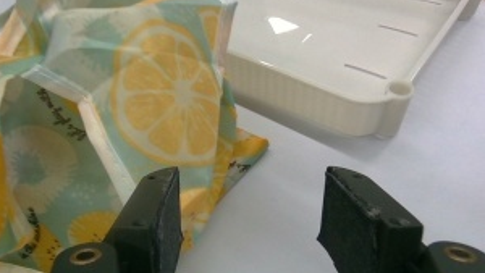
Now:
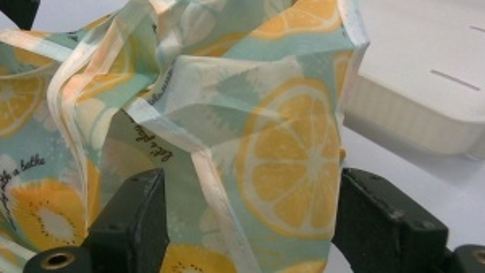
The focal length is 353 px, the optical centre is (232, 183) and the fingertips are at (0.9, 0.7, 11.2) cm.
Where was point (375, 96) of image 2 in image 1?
[290, 88]
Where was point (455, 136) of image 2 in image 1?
[359, 117]
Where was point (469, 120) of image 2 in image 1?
[367, 101]
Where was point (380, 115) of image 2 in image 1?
[298, 105]
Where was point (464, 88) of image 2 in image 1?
[372, 77]
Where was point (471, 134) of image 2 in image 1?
[372, 115]
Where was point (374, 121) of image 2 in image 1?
[294, 112]
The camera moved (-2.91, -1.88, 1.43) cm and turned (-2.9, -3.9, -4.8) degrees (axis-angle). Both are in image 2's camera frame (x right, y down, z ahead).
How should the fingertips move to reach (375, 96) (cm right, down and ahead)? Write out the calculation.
Same point in image 1: (290, 88)
Lens distortion: small
Without the rotation = (290, 88) rotated by (2.9, 3.9, 4.8) degrees = (325, 73)
Disparity in x = 325 − 375 = -50 px
Pixels from centre = 325 − 232 = 93 px
Depth = (focal length × move right − pixels from centre × move ahead) ÷ disparity = (353 × (-2.91) − 93 × 1.43) ÷ (-50) = (-1027.23 − 132.99) ÷ (-50) = -1160.22 ÷ (-50) = 23.2 cm
Right of the camera = (x − centre x) × depth ÷ focal length = (375 − 232) × 23.2 ÷ 353 = 9.4 cm
Down from the camera = (y − centre y) × depth ÷ focal length = (96 − 183) × 23.2 ÷ 353 = -5.7 cm
Offset = (right, down, depth) − fingertips = (9.4, -5.7, 23.2) − (0.9, 0.7, 11.2) = (8.5, -6.4, 12.0) cm
If I closed now, would that point be between the fingertips? no
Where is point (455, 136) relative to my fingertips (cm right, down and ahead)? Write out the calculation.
Same point in image 1: (359, 117)
Lens distortion: small
Without the rotation = (359, 117) rotated by (2.9, 3.9, 4.8) degrees = (394, 109)
Disparity in x = 394 − 455 = -61 px
Pixels from centre = 394 − 232 = 162 px
Depth = (focal length × move right − pixels from centre × move ahead) ÷ disparity = (353 × (-2.91) − 162 × 1.43) ÷ (-61) = (-1027.23 − 231.66) ÷ (-61) = -1258.89 ÷ (-61) = 20.6 cm
Right of the camera = (x − centre x) × depth ÷ focal length = (455 − 232) × 20.6 ÷ 353 = 13.0 cm
Down from the camera = (y − centre y) × depth ÷ focal length = (136 − 183) × 20.6 ÷ 353 = -2.7 cm
Offset = (right, down, depth) − fingertips = (13.0, -2.7, 20.6) − (0.9, 0.7, 11.2) = (12.1, -3.4, 9.4) cm
If I closed now, would that point be between the fingertips? no
